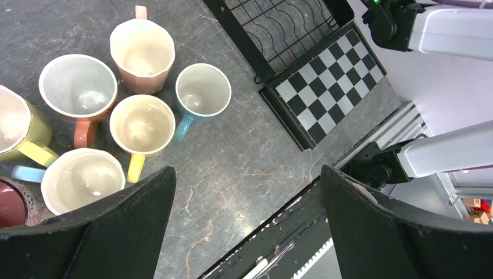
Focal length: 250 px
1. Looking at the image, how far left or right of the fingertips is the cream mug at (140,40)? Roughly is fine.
Left by 6 inches.
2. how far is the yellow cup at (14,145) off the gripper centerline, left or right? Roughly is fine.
Left by 10 inches.
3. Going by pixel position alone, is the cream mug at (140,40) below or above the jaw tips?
Above.
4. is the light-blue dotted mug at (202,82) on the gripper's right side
No.
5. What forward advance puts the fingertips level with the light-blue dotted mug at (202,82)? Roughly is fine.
Around 10 inches.
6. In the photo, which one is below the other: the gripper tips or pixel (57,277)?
Pixel (57,277).
